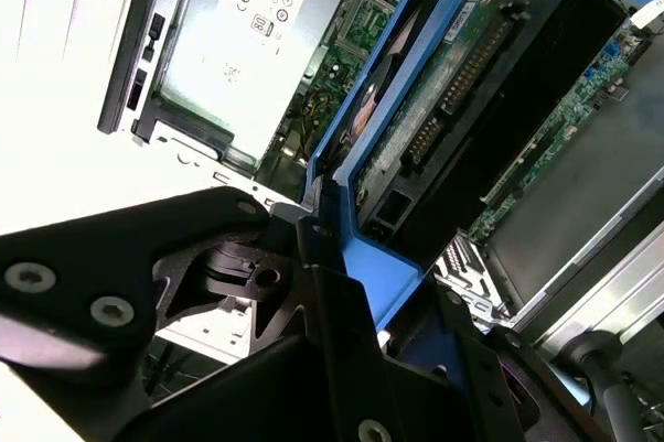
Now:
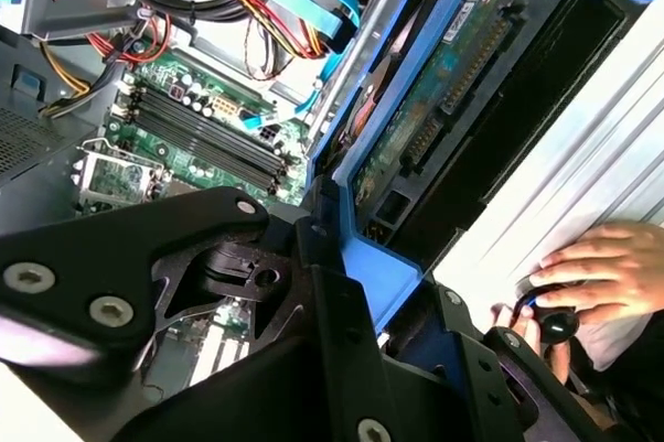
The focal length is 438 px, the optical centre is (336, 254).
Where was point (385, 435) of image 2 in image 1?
on the gripper
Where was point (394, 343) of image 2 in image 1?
moved
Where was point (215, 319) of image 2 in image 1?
hidden
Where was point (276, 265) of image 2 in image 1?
moved
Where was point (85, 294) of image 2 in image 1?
on the gripper
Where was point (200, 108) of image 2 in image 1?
out of view
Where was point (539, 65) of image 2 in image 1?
moved
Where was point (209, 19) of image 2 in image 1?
out of view
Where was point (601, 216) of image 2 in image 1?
out of view
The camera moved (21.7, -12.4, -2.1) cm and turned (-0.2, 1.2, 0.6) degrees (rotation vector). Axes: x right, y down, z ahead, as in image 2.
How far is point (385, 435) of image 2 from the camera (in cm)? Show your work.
Match in image 1: it moves with the camera, so can't triangulate
Depth ≈ 6.6 cm
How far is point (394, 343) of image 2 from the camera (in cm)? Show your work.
Match in image 1: it moved, so can't triangulate
Depth ≈ 13.0 cm
